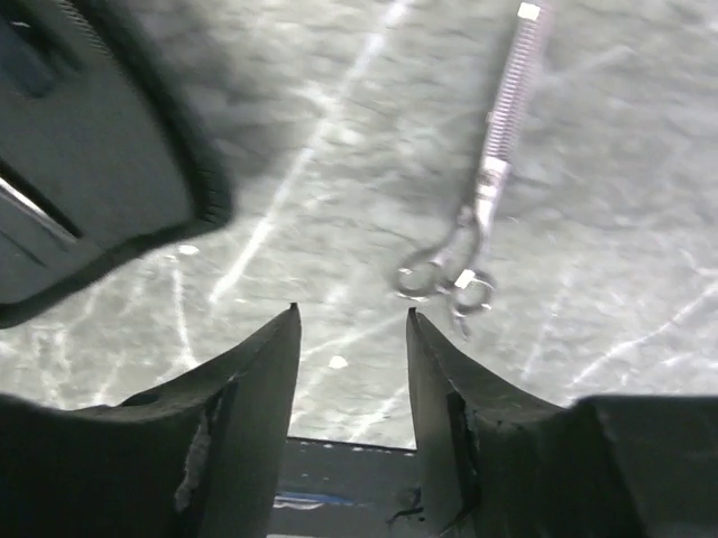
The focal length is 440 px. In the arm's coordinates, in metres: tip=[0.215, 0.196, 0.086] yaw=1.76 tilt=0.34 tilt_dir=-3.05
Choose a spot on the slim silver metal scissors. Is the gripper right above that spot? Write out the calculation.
Slim silver metal scissors: at (475, 218)
Spot straight below the gripper: (353, 222)
Error right in the picture ≈ 0.059 m
Error up in the picture ≈ 0.001 m
Picture right, in the arm's axes = (cos(yaw), sin(yaw)) = (cos(1.76), sin(1.76)) = (-0.188, 0.982)
Picture up, in the arm's axes = (-sin(yaw), cos(yaw)) = (-0.982, -0.188)
Move = error right × picture right + error up × picture up = 0.059 × (-0.188, 0.982) + 0.001 × (-0.982, -0.188) = (-0.012, 0.058) m
Goal = tip + move = (0.215, 0.196) + (-0.012, 0.058) = (0.203, 0.254) m
Length of the move = √((-0.012)² + 0.058²) = 0.059 m
Lined up (within 0.02 m)? 0.059 ≥ 0.02, so no
